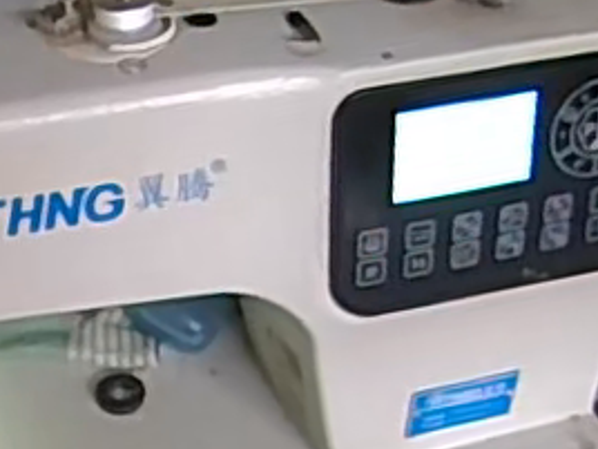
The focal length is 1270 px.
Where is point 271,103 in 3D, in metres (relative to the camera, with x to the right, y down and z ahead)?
(-0.011, -0.045, 0.475)

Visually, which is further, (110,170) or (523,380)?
(523,380)

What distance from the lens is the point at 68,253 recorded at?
0.485 metres

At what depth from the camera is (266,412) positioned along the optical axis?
649mm

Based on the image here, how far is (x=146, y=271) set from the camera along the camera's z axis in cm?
50.3

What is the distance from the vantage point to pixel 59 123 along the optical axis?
452 mm

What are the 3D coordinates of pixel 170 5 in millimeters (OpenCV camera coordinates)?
(-52, -88, 506)

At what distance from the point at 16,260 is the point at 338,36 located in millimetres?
151

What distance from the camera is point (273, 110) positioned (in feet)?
1.563

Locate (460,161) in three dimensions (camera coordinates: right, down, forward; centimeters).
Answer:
(6.4, -2.5, 51.8)

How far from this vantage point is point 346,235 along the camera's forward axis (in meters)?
0.520

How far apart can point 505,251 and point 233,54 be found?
5.92 inches

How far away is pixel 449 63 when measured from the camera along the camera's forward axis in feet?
1.619

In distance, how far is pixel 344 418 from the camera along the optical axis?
1.954 ft

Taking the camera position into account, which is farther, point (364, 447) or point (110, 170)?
point (364, 447)

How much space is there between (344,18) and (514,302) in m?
0.163

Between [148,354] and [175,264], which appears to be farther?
[148,354]

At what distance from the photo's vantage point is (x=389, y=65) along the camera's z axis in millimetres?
488

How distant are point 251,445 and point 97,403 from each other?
0.081 metres

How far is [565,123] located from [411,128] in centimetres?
7.1

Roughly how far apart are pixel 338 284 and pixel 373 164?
5.7 centimetres
